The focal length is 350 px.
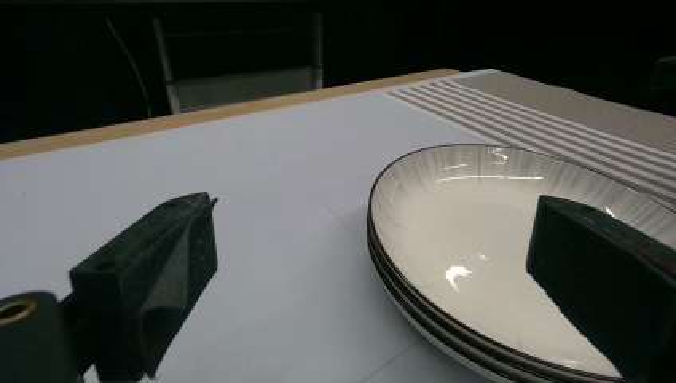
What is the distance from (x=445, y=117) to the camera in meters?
0.445

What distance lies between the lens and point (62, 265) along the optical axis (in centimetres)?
21.3

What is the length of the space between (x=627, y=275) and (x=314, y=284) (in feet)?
0.541

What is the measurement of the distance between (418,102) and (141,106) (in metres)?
1.414

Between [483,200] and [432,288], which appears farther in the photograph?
[483,200]

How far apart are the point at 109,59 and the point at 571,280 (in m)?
1.689

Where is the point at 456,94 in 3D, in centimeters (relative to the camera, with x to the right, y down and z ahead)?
(17.9, -14.7, 52.1)

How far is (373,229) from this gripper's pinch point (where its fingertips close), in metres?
0.072

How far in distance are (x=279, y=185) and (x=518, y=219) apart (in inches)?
7.54

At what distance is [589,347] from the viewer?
16.9 centimetres

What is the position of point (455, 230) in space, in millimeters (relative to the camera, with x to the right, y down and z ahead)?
(81, 27, 239)

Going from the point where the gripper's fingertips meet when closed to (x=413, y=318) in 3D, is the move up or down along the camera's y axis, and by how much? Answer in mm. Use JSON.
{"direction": "down", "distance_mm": 50}

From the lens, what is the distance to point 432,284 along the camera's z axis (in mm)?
195

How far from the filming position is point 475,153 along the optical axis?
26.7 centimetres

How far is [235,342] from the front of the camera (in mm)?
175

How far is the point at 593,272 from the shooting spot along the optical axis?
73 mm

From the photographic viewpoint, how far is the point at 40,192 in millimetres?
279

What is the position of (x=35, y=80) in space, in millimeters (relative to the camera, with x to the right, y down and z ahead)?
(-1136, -418, 1290)

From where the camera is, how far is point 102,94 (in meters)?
1.395

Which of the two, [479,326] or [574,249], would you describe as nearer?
[574,249]

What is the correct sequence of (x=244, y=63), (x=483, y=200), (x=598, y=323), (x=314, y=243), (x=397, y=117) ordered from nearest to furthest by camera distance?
1. (x=598, y=323)
2. (x=314, y=243)
3. (x=483, y=200)
4. (x=397, y=117)
5. (x=244, y=63)

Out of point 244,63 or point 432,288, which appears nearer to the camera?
point 432,288

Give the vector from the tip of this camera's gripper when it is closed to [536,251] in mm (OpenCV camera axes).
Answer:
(43, 8, -23)

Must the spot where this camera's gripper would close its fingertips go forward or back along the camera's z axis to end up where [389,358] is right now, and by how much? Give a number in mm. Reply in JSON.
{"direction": "forward", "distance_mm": 58}

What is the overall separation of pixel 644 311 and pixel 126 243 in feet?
0.318

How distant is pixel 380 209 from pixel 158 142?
0.270m

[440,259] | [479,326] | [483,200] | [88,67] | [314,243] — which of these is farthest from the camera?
[88,67]
